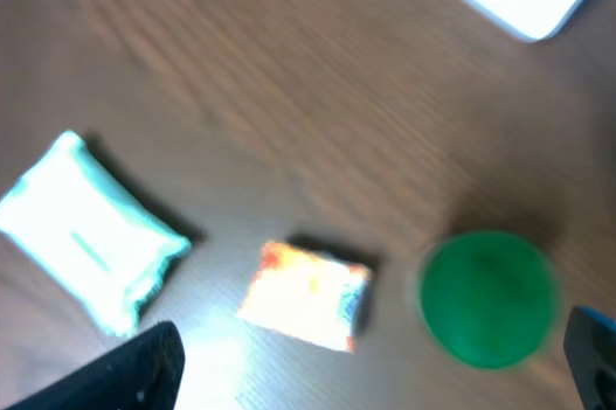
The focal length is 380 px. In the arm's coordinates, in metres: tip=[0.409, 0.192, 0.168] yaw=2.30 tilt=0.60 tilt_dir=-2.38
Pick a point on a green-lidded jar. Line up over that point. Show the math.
Green-lidded jar: at (485, 297)
Spot straight below the gripper: (372, 300)
Gap right in the image ≈ 0.055 m
Gap up in the image ≈ 0.007 m
Image right, in the arm's axes = (cos(yaw), sin(yaw)) = (cos(2.30), sin(2.30)) = (-0.666, 0.746)
Image up, in the arm's axes = (-sin(yaw), cos(yaw)) = (-0.746, -0.666)
Move = gap right × image right + gap up × image up = 0.055 × (-0.666, 0.746) + 0.007 × (-0.746, -0.666) = (-0.042, 0.036) m
New position = tip + move = (0.409, 0.192) + (-0.042, 0.036) = (0.367, 0.228) m
Length of the move = √((-0.042)² + 0.036²) = 0.055 m
Already lined up (within 0.02 m)? 0.055 ≥ 0.02, so no
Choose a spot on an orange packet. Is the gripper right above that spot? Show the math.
Orange packet: at (306, 296)
Spot straight below the gripper: (372, 300)
Gap right in the image ≈ -0.041 m
Gap up in the image ≈ 0.004 m
Image right, in the arm's axes = (cos(yaw), sin(yaw)) = (cos(2.30), sin(2.30)) = (-0.666, 0.746)
Image up, in the arm's axes = (-sin(yaw), cos(yaw)) = (-0.746, -0.666)
Move = gap right × image right + gap up × image up = -0.041 × (-0.666, 0.746) + 0.004 × (-0.746, -0.666) = (0.024, -0.033) m
New position = tip + move = (0.409, 0.192) + (0.024, -0.033) = (0.433, 0.159) m
Length of the move = √(0.024² + (-0.033)²) = 0.041 m
Lined up (within 0.02 m)? 0.041 ≥ 0.02, so no
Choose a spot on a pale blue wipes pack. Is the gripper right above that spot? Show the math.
Pale blue wipes pack: at (89, 229)
Spot straight below the gripper: (372, 300)
Gap right in the image ≈ -0.192 m
Gap up in the image ≈ 0.046 m
Image right, in the arm's axes = (cos(yaw), sin(yaw)) = (cos(2.30), sin(2.30)) = (-0.666, 0.746)
Image up, in the arm's axes = (-sin(yaw), cos(yaw)) = (-0.746, -0.666)
Move = gap right × image right + gap up × image up = -0.192 × (-0.666, 0.746) + 0.046 × (-0.746, -0.666) = (0.094, -0.174) m
New position = tip + move = (0.409, 0.192) + (0.094, -0.174) = (0.503, 0.018) m
Length of the move = √(0.094² + (-0.174)²) = 0.198 m
Lined up (within 0.02 m)? 0.198 ≥ 0.02, so no
